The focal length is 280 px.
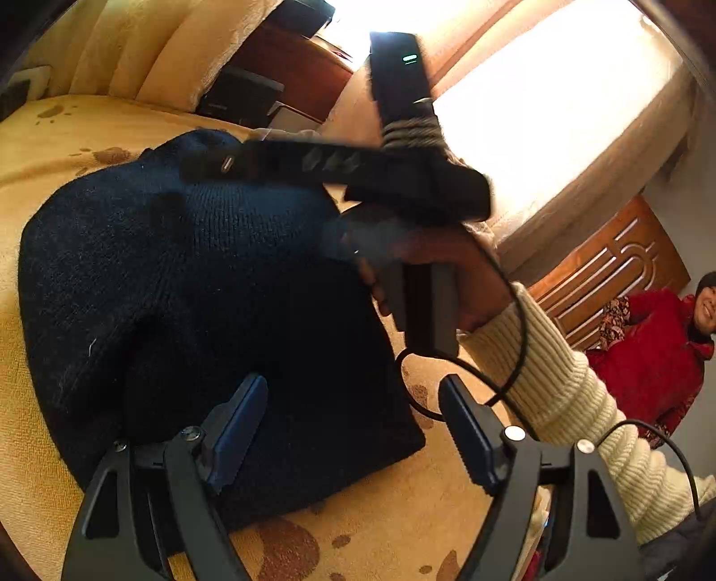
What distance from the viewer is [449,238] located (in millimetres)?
137

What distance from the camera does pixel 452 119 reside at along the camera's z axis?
45.7 centimetres

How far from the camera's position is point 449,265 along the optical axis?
0.15 meters

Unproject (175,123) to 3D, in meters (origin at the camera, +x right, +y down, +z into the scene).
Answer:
(-0.210, -0.213, 0.220)

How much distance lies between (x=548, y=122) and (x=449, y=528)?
2.618 feet

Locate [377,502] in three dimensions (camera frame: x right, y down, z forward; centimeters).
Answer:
(1.4, 11.8, 13.3)

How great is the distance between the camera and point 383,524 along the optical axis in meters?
0.12

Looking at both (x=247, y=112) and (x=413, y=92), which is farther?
(x=247, y=112)

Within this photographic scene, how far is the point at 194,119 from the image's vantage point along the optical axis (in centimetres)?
24.6

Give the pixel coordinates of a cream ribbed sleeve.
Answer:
(577, 393)

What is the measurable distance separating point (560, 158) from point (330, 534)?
75.9 cm

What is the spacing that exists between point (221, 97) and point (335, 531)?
44.7cm

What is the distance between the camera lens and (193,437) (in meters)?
0.07

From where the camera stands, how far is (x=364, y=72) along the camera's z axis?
265 millimetres

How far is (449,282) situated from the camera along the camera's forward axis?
155 mm

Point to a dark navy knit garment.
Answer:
[188,286]

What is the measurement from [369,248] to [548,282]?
7.342ft

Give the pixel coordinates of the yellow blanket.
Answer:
[53, 148]

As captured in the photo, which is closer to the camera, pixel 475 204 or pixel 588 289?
pixel 475 204

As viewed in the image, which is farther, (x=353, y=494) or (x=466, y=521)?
(x=466, y=521)
